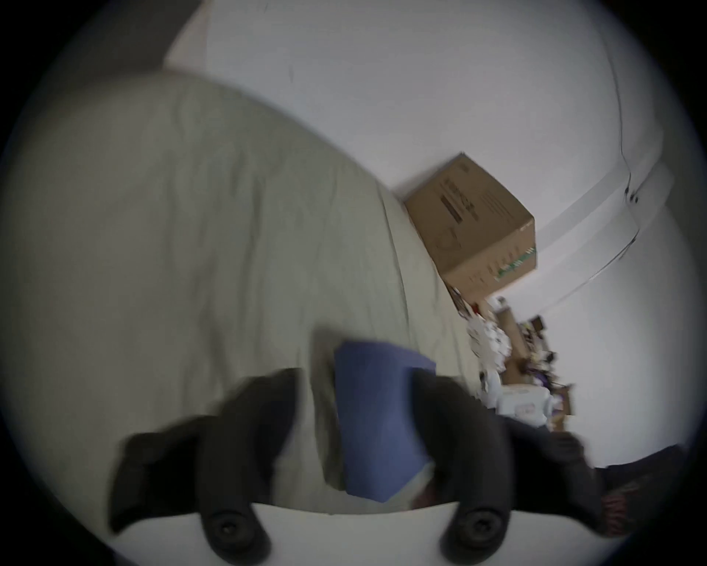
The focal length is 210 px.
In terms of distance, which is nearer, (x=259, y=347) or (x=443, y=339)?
(x=259, y=347)

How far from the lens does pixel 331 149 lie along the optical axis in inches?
25.98

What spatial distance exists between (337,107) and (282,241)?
2.826 feet

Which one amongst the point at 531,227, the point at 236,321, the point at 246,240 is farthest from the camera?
the point at 531,227

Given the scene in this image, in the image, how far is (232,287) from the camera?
6.67 inches

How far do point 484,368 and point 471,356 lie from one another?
0.148 metres

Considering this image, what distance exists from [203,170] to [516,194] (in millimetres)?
1878

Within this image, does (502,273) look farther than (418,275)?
Yes

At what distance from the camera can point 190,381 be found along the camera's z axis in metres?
0.106

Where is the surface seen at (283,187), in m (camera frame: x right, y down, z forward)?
(-0.116, -0.159, 0.311)

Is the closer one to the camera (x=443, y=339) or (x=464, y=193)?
(x=443, y=339)

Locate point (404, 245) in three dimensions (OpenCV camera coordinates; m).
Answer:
(0.160, -0.123, 0.644)

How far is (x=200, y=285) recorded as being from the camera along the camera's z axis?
147mm

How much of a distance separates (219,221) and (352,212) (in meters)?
0.324

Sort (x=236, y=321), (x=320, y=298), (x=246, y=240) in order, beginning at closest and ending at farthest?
(x=236, y=321) < (x=246, y=240) < (x=320, y=298)

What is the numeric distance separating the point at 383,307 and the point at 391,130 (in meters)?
0.941

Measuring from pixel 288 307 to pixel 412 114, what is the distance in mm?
1070

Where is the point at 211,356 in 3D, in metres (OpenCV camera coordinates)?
(-0.106, 0.054, 0.127)

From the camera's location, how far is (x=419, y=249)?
31.11 inches

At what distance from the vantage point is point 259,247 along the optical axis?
21.7cm

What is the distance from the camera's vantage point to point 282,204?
28.5 cm

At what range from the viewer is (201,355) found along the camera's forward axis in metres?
0.122

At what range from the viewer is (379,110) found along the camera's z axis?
745 millimetres
